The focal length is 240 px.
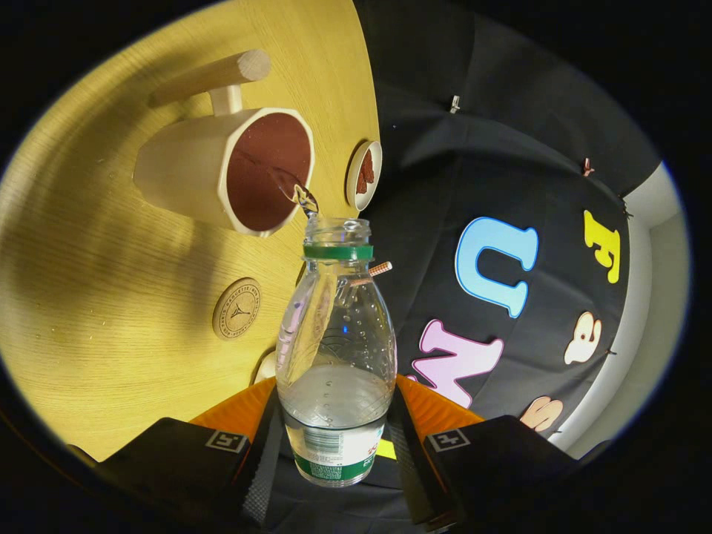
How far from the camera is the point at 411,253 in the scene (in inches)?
28.72

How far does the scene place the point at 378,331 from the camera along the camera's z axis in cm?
10.2

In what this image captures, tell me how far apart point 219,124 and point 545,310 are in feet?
3.09

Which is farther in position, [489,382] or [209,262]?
[489,382]

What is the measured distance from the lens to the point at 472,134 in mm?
763

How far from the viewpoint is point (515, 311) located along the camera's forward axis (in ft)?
2.14

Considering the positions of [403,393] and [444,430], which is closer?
[444,430]

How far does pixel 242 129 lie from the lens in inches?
2.85

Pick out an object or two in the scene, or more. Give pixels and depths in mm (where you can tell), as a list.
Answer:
- cup (194, 170): 76 mm
- bench (102, 297)
- bottle (337, 356): 95 mm
- round wooden coaster (236, 308): 266 mm
- small round dish (363, 176)

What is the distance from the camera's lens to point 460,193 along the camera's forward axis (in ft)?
2.51

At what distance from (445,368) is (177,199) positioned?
29.68 inches

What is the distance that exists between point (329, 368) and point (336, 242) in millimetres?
61

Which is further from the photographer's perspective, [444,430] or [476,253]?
[476,253]

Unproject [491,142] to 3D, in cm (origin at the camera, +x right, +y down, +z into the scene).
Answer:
(56.4, -58.6, 75.8)

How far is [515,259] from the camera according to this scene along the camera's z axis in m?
0.69

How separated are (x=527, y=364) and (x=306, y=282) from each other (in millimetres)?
867

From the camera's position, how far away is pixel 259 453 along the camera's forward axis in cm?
5.6

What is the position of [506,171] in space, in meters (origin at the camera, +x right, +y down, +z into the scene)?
(0.610, -0.440, 0.766)
